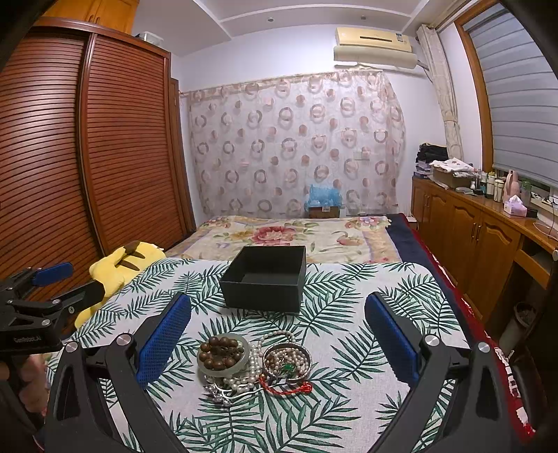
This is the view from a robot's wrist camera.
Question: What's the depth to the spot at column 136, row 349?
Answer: 63 mm

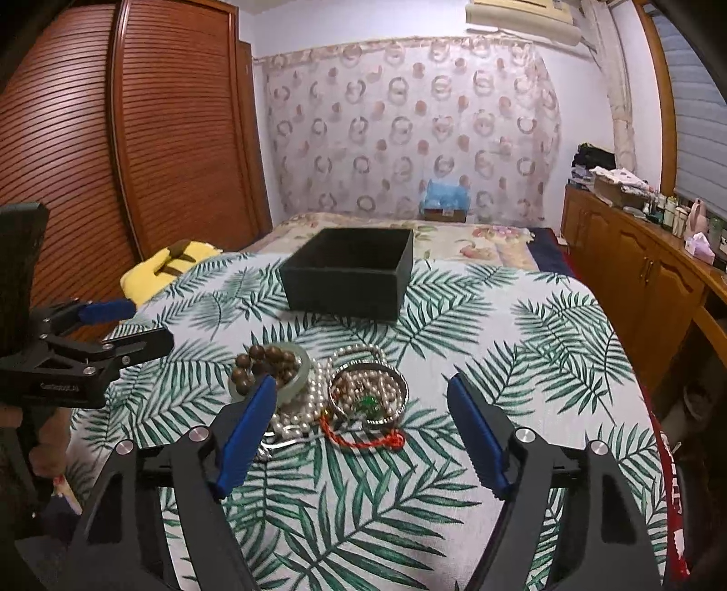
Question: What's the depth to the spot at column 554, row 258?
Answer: 977 mm

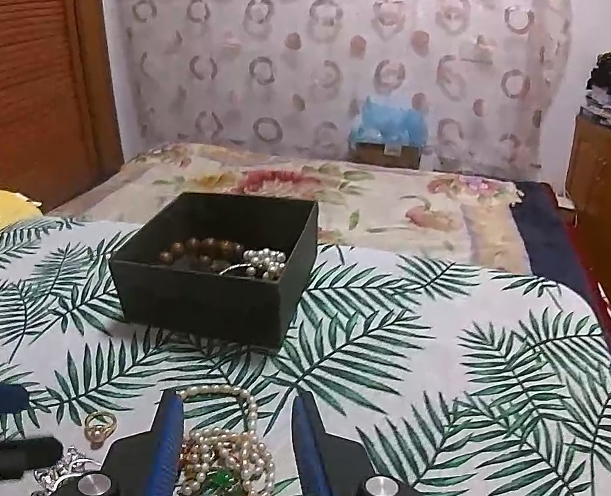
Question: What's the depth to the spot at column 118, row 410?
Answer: 233 mm

